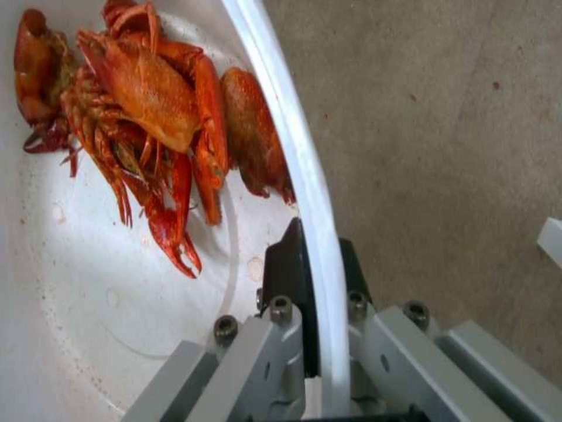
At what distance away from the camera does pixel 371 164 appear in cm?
70.0

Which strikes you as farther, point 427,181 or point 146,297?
point 427,181

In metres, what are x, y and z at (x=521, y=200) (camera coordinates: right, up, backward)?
(0.529, 0.017, -0.621)

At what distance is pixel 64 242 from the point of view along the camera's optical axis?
0.668 feet

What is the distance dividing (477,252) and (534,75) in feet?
0.975

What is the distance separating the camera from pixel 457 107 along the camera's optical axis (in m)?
0.628

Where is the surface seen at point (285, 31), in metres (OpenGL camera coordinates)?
(0.012, 0.337, -0.716)

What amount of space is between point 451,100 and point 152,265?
67.0 centimetres

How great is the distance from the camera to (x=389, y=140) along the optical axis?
678mm

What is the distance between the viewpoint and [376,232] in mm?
723

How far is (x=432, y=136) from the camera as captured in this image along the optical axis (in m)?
0.651

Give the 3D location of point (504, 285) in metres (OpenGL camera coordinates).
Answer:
(0.520, -0.129, -0.658)

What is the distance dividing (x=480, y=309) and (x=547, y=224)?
0.635ft

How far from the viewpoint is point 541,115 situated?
1.925 feet

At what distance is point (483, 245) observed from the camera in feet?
2.155

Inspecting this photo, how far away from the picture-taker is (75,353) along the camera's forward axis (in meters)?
0.205

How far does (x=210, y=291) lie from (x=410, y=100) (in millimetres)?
619

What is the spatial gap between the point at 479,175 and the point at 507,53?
7.61 inches

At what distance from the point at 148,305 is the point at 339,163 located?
0.597m

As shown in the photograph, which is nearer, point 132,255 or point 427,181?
point 132,255

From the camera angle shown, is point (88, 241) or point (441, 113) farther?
point (441, 113)
